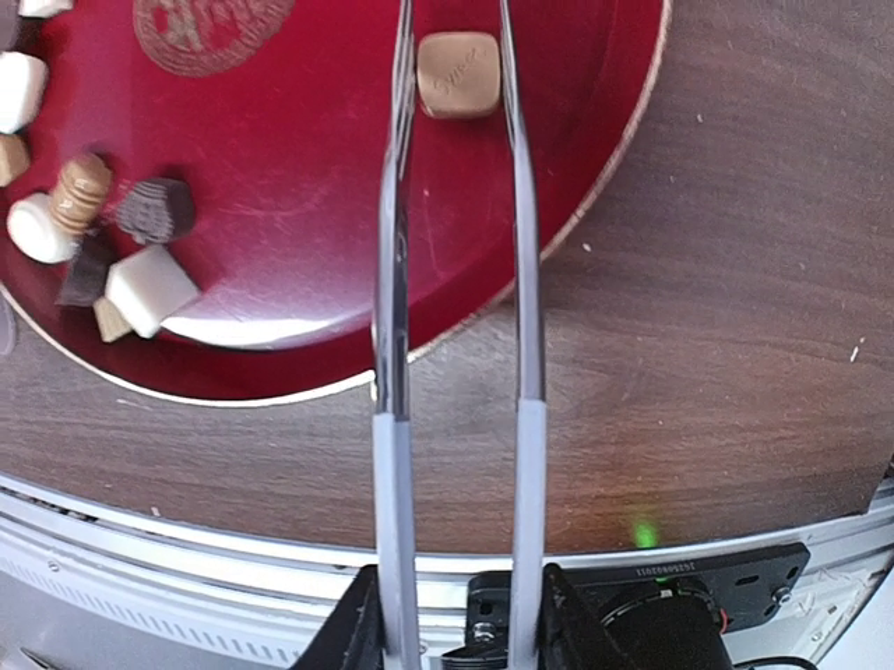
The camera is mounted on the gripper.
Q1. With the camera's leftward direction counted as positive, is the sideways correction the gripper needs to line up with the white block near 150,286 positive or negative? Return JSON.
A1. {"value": "positive"}

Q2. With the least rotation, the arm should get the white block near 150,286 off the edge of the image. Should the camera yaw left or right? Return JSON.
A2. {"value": "right"}

